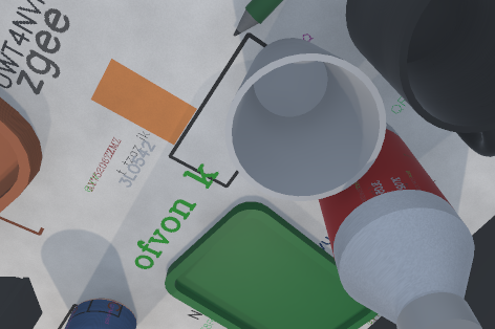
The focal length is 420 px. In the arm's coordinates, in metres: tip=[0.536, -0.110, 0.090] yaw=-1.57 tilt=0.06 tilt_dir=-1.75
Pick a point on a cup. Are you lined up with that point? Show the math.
Cup: at (304, 123)
Where the gripper would land: (257, 67)
Offset right in the picture ≈ 0.028 m
Offset up in the picture ≈ -0.033 m
Picture right, in the arm's axes = (cos(yaw), sin(yaw)) = (cos(-1.57), sin(-1.57)) = (0.001, -1.000)
Picture up, in the arm's axes = (-sin(yaw), cos(yaw)) = (1.000, 0.001)
Move = offset right · picture right + offset up · picture up = 0.028 · (0.001, -1.000) + (-0.033) · (1.000, 0.001) = (-0.033, -0.028) m
Goal = tip + move = (0.536, -0.110) + (-0.033, -0.028) = (0.503, -0.138) m
Length of the move = √((-0.033)² + (-0.028)²) = 0.043 m
Lined up (within 0.02 m)? 0.043 ≥ 0.02, so no
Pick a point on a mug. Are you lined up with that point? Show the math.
Mug: at (468, 30)
Where the gripper would land: (257, 67)
Offset right in the picture ≈ 0.116 m
Offset up in the picture ≈ 0.022 m
Picture right, in the arm's axes = (cos(yaw), sin(yaw)) = (cos(-1.57), sin(-1.57)) = (0.001, -1.000)
Picture up, in the arm's axes = (-sin(yaw), cos(yaw)) = (1.000, 0.001)
Move = offset right · picture right + offset up · picture up = 0.116 · (0.001, -1.000) + 0.022 · (1.000, 0.001) = (0.022, -0.116) m
Goal = tip + move = (0.536, -0.110) + (0.022, -0.116) = (0.558, -0.226) m
Length of the move = √(0.022² + (-0.116)²) = 0.118 m
Lined up (within 0.02 m)? 0.118 ≥ 0.02, so no
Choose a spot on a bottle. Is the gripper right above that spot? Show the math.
Bottle: at (407, 257)
Where the gripper would land: (257, 67)
Offset right in the picture ≈ 0.059 m
Offset up in the picture ≈ -0.048 m
Picture right, in the arm's axes = (cos(yaw), sin(yaw)) = (cos(-1.57), sin(-1.57)) = (0.001, -1.000)
Picture up, in the arm's axes = (-sin(yaw), cos(yaw)) = (1.000, 0.001)
Move = offset right · picture right + offset up · picture up = 0.059 · (0.001, -1.000) + (-0.048) · (1.000, 0.001) = (-0.048, -0.059) m
Goal = tip + move = (0.536, -0.110) + (-0.048, -0.059) = (0.488, -0.169) m
Length of the move = √((-0.048)² + (-0.059)²) = 0.076 m
Lined up (within 0.02 m)? 0.076 ≥ 0.02, so no
